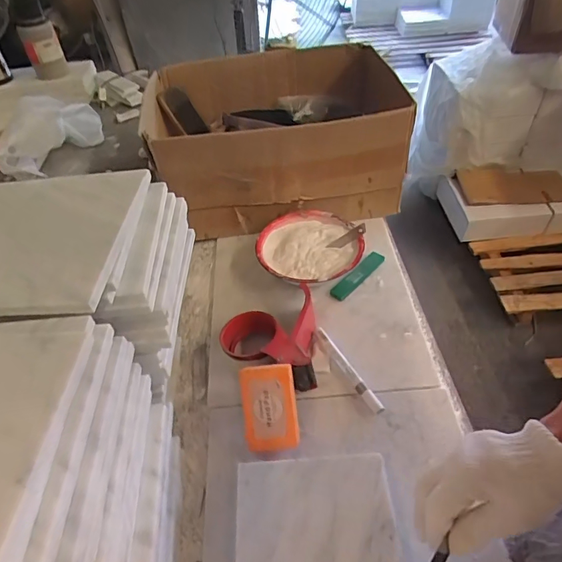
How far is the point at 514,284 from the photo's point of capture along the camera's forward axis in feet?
4.895

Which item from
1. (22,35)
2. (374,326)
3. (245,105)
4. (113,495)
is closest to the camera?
(113,495)

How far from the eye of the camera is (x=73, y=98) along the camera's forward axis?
1259 millimetres

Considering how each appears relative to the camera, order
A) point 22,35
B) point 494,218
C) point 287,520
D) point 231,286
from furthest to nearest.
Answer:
point 494,218
point 22,35
point 231,286
point 287,520

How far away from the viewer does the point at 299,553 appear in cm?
40.8

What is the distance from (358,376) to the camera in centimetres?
57.3

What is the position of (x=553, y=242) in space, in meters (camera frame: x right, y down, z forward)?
(0.973, -0.137, 1.579)

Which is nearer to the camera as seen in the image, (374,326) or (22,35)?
(374,326)

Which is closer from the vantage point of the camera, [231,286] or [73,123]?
[231,286]

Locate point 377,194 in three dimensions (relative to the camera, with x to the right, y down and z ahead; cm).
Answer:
(16.7, -15.0, 76.7)

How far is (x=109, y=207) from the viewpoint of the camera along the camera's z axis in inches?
14.43

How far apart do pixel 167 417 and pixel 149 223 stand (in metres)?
0.189

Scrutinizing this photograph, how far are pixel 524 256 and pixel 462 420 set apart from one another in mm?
1220

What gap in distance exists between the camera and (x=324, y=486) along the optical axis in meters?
0.441

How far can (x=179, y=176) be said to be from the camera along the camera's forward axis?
0.723 metres

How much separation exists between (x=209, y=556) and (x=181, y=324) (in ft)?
1.081

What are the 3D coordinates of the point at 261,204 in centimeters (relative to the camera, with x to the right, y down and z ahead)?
(-3.3, -13.0, 75.2)

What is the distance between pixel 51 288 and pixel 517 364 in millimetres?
1381

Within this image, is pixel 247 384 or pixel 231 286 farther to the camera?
pixel 231 286

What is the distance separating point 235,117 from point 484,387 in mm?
1003

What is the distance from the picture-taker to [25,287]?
1.025 ft

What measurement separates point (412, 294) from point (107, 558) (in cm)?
54.0

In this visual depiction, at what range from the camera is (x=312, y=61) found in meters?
0.897
